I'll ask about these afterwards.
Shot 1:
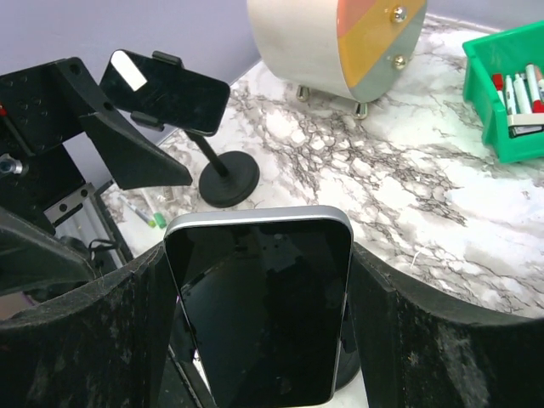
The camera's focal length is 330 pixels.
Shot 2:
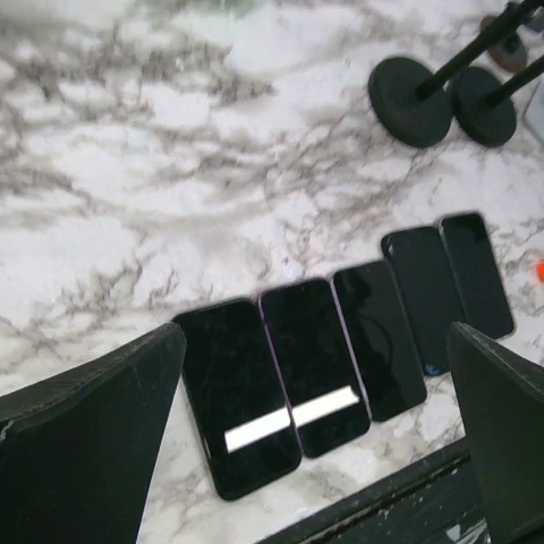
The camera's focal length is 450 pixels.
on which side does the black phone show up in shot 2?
Right.
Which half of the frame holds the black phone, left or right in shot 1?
Left.
